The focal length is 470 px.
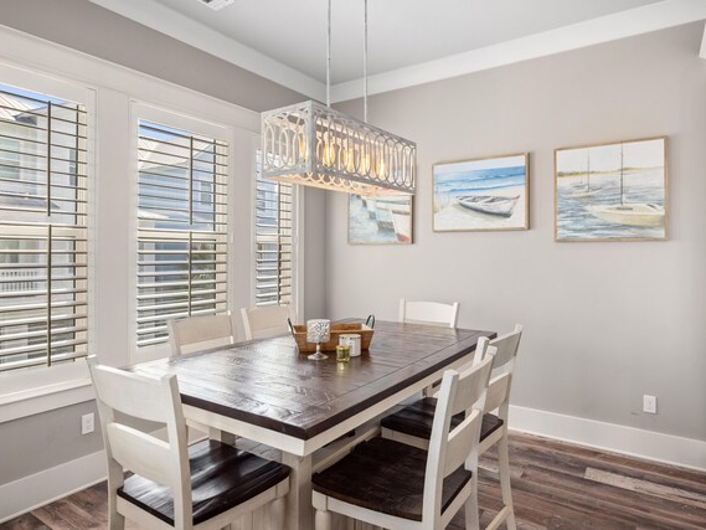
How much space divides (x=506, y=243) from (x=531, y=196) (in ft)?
1.23

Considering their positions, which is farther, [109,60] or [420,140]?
[420,140]

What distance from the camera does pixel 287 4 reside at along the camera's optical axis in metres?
2.86

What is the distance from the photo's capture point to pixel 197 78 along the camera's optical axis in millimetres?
3122

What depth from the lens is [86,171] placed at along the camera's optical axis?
2.51 meters

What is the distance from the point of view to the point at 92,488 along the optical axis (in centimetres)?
252

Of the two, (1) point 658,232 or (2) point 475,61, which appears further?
(2) point 475,61

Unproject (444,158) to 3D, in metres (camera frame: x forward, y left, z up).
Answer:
(3.71, -0.73, 0.85)

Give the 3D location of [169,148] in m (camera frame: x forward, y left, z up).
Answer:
(2.92, 1.16, 0.74)

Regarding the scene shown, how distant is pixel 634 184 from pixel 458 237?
47.6 inches

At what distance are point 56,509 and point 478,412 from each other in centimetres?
218

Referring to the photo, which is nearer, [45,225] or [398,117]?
[45,225]

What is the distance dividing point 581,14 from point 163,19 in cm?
265

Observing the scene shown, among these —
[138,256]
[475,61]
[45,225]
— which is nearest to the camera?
[45,225]

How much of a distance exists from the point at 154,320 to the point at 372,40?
2.45m

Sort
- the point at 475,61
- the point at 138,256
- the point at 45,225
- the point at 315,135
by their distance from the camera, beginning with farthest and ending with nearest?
the point at 475,61 → the point at 138,256 → the point at 45,225 → the point at 315,135

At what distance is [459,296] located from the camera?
364cm

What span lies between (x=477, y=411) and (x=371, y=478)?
1.37 feet

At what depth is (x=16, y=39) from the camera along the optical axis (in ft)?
7.29

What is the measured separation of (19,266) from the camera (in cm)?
222

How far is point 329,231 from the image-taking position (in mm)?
4356

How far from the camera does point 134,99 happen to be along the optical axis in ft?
8.98

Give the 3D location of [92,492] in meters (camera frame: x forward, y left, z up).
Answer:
(2.48, 1.40, -1.22)
